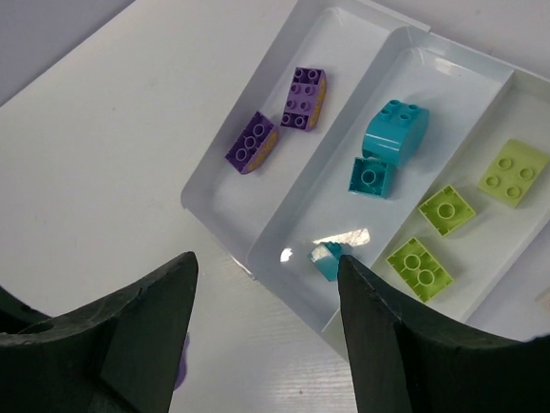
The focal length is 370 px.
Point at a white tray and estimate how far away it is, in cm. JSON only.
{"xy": [426, 70], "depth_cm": 33.3}
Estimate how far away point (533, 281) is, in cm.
28.1
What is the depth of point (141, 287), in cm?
10.4
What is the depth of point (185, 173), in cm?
46.2
